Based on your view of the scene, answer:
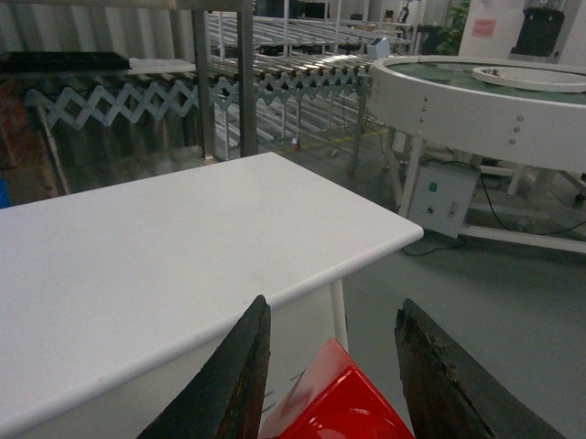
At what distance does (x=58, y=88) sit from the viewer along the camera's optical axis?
1489 millimetres

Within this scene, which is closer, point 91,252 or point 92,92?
point 91,252

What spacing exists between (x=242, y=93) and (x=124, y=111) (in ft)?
2.30

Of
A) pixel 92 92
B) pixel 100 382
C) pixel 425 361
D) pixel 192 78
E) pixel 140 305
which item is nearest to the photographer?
pixel 425 361

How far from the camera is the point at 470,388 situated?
6.8cm

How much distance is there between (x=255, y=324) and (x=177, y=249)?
533 millimetres

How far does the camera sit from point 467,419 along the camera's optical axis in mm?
63

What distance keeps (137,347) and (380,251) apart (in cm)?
38.0

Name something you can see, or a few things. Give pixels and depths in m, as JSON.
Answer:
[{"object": "red block", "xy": [339, 406], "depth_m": 0.086}]

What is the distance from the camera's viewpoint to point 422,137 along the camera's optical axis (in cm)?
163.7

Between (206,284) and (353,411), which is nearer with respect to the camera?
(353,411)

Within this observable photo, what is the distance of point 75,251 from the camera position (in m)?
0.57

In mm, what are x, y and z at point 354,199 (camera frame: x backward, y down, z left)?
(-742, -59, -116)

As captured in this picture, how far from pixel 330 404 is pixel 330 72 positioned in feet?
7.88

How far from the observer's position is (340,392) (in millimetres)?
87

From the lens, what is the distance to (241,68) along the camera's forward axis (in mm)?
1197

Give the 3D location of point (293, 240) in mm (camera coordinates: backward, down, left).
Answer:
(-616, 19, 7)

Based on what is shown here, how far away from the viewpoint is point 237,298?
0.48 meters
